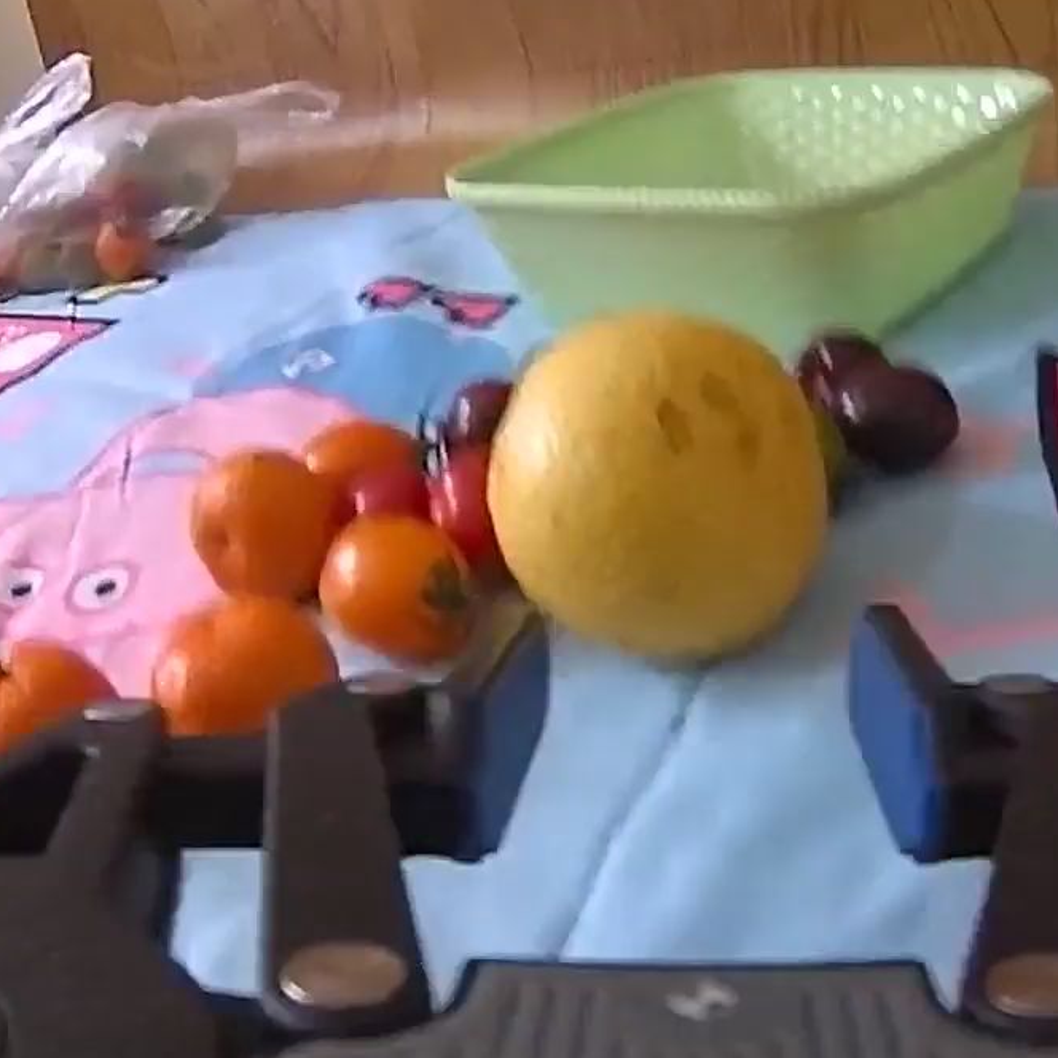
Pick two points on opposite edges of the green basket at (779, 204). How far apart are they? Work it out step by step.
Physical span ≈ 17.5 cm
Edges: (477, 216), (1012, 207)
Span in the image = sqrt((1012 - 477)^2 + (216 - 207)^2) = 535 px
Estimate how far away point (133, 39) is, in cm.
70.9
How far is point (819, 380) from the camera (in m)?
0.283
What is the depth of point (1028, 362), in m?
0.318
